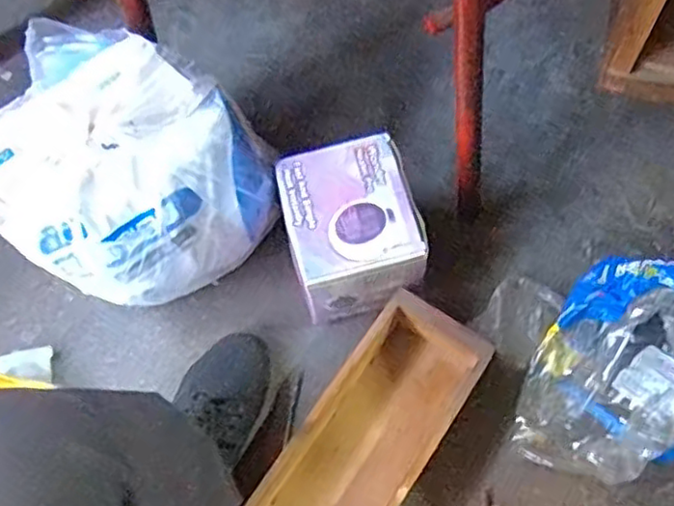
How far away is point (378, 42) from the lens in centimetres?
90.4

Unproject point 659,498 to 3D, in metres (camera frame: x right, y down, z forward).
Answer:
(0.321, 0.244, 0.651)

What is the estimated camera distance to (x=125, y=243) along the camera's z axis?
2.030 ft

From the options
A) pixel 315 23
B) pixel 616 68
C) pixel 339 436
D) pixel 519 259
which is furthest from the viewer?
pixel 315 23

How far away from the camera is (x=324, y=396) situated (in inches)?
25.48

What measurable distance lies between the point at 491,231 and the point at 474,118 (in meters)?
0.175

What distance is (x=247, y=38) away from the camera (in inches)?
35.22

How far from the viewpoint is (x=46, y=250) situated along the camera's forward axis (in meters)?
0.611

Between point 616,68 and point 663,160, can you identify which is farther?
point 663,160

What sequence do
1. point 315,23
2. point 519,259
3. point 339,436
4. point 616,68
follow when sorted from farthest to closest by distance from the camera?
1. point 315,23
2. point 519,259
3. point 339,436
4. point 616,68

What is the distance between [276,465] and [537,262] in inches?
14.24

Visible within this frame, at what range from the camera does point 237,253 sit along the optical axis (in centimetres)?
71.8

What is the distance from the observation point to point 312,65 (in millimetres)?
893

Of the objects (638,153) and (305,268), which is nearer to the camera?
(305,268)

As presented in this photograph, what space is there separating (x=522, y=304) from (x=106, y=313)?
45.6cm

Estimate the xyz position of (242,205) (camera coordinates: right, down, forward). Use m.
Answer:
(-0.093, -0.047, 0.669)

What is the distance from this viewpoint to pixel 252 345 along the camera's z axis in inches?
28.15

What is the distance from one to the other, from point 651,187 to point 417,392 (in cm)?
37.0

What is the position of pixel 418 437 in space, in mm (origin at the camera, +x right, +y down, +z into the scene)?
(84, 188, 676)

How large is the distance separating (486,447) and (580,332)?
0.149 m

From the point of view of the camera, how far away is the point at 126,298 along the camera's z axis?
0.660 m

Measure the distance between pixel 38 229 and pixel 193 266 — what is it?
5.75 inches

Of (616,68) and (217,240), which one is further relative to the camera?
(217,240)
